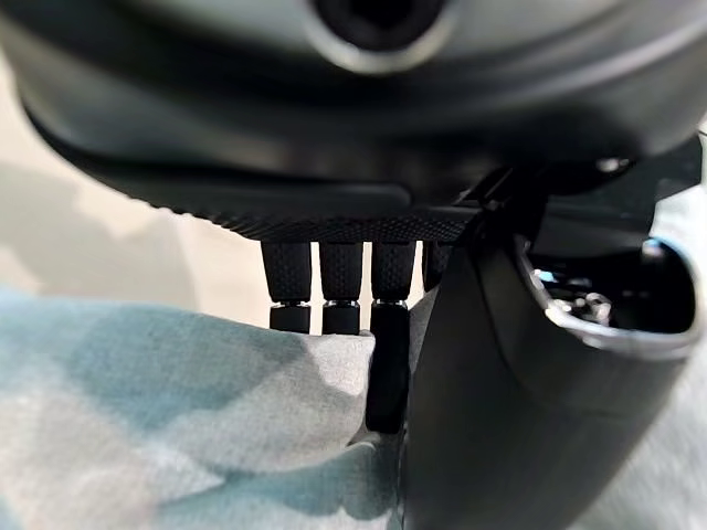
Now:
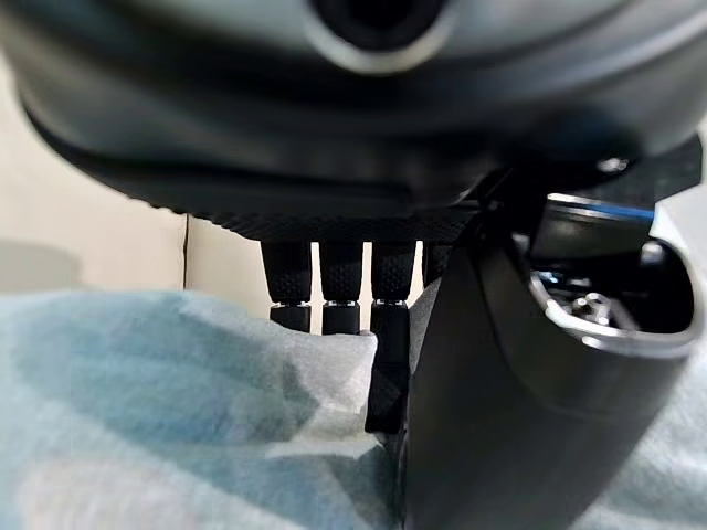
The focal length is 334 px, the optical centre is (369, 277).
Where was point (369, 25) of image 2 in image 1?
on the gripper
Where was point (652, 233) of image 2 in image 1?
on the gripper
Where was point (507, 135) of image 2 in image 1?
on the gripper
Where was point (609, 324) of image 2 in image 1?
on the gripper
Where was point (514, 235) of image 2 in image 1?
on the gripper
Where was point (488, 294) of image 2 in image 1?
on the gripper
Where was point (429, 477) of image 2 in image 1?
on the gripper
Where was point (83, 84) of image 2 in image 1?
on the gripper
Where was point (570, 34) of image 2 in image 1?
on the gripper
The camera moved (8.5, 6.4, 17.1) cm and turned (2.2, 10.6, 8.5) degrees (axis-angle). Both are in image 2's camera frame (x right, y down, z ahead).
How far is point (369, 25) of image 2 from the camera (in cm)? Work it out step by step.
In image 1: it moves with the camera, so can't triangulate
Depth by eye: about 4.2 cm
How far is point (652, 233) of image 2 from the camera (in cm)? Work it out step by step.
In image 1: it moves with the camera, so can't triangulate
Depth by eye: about 6.7 cm
